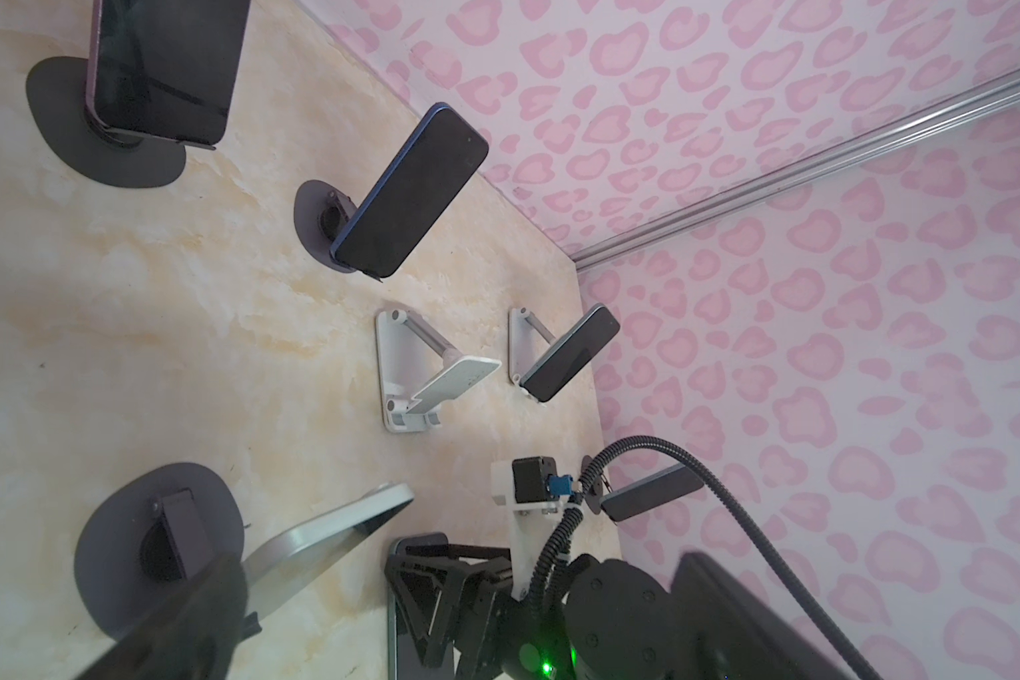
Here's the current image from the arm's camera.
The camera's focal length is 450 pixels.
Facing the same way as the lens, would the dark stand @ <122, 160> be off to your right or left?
left
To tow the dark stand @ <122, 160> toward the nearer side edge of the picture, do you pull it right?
no
